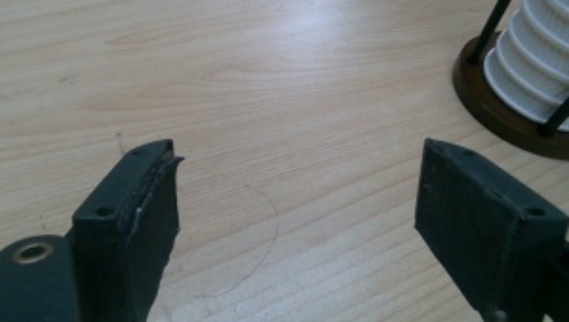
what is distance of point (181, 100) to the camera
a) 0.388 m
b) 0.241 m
b) 0.241 m

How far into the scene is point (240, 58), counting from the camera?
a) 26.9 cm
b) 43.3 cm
a) 26.9 cm

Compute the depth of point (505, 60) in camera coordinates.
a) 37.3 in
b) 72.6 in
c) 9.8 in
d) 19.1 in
c) 9.8 in

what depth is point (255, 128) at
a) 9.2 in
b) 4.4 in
a) 9.2 in

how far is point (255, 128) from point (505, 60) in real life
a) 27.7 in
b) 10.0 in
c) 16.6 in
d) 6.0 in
d) 6.0 in

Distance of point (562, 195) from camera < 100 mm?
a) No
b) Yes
a) No

